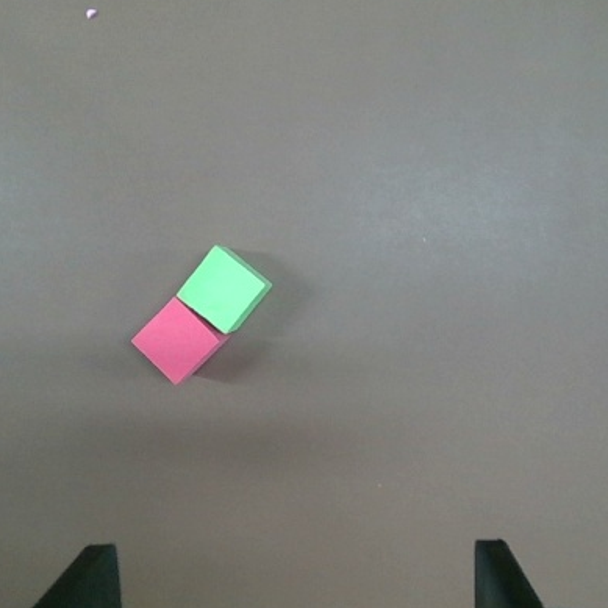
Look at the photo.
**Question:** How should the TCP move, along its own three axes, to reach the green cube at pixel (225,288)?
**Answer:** 8.8cm to the left, 5.1cm up, 39.6cm forward.

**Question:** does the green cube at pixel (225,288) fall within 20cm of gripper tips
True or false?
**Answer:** False.

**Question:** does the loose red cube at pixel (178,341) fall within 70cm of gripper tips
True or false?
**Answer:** True.

